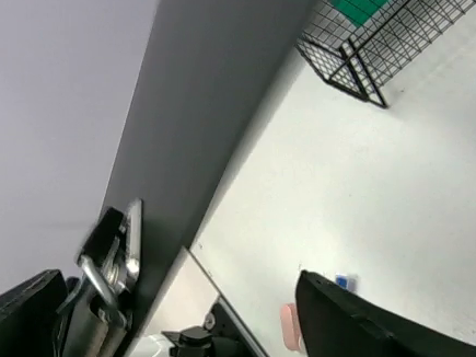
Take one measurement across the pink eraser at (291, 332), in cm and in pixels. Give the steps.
Real span ≈ 6.3 cm
Edge pixels: (287, 304), (294, 351)
Span in pixels = sqrt((294 - 287)^2 + (351 - 304)^2) = 48 px
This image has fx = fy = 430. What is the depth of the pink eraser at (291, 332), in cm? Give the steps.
Depth = focal length * real span / span in pixels = 430 * 6.3 / 48 = 56.4 cm
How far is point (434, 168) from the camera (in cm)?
48.3
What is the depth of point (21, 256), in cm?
80.3
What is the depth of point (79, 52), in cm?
67.5
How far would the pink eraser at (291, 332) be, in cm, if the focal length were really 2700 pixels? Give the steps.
Depth = focal length * real span / span in pixels = 2700 * 6.3 / 48 = 354.4 cm
